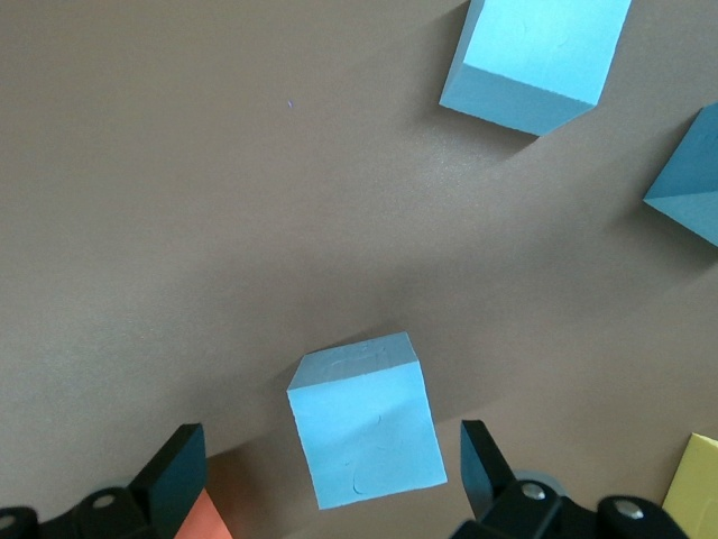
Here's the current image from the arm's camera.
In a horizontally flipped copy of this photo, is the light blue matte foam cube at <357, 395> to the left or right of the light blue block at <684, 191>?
Right

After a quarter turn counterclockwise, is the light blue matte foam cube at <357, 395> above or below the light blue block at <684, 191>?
Below

